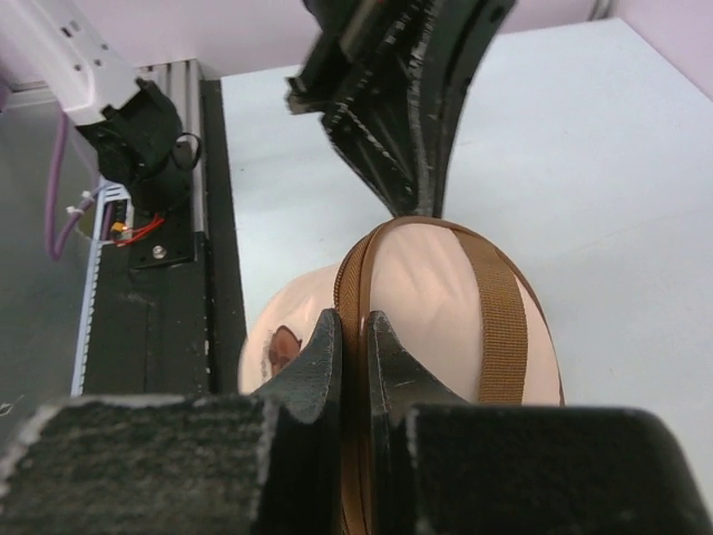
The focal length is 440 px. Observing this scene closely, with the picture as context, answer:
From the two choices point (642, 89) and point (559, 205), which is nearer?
point (559, 205)

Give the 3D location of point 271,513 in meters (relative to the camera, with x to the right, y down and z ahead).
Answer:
(-0.007, 0.019, 0.033)

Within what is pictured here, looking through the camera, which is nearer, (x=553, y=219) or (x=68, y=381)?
(x=68, y=381)

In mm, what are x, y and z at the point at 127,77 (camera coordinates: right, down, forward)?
(-222, -182, 408)

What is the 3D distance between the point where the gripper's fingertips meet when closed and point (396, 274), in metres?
0.034

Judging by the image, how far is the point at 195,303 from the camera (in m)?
0.459

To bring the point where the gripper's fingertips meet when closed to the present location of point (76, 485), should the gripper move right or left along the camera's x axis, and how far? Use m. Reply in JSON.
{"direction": "left", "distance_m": 0.019}

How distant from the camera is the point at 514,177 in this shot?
55.4cm

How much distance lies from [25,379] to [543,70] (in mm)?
790

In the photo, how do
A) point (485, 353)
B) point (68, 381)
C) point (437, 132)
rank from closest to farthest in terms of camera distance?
1. point (485, 353)
2. point (437, 132)
3. point (68, 381)

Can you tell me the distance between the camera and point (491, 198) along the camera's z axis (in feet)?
1.757

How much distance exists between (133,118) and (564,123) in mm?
547

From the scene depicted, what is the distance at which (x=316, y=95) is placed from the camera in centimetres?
22.4

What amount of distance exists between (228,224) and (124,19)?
15.67 inches

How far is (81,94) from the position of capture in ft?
1.266

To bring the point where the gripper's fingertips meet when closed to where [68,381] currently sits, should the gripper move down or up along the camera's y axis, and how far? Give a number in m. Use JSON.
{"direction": "down", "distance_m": 0.091}

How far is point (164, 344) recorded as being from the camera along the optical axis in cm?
43.2

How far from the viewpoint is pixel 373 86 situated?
211 millimetres

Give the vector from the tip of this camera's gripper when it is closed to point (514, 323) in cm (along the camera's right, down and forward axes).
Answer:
(7.2, 0.8, 5.2)

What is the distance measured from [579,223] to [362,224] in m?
0.257

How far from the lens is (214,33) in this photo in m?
0.694

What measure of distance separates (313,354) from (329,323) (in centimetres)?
2.4

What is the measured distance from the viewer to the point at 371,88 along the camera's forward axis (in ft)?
0.696

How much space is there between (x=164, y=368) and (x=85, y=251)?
0.637 feet

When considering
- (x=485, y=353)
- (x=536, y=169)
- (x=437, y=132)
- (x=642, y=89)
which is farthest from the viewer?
(x=642, y=89)

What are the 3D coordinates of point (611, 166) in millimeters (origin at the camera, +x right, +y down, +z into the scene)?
(326, -135, 563)

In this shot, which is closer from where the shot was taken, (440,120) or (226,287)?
(440,120)
